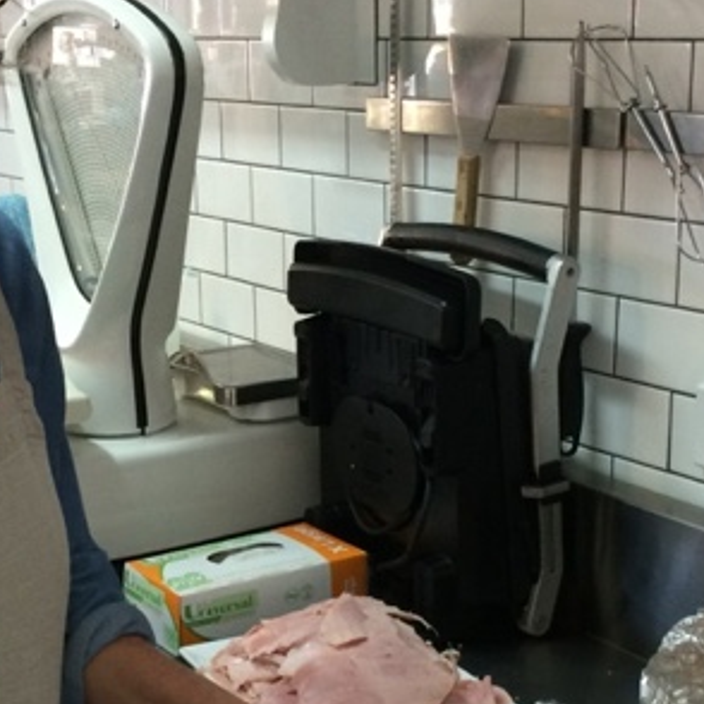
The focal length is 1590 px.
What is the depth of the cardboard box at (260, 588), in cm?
157.9
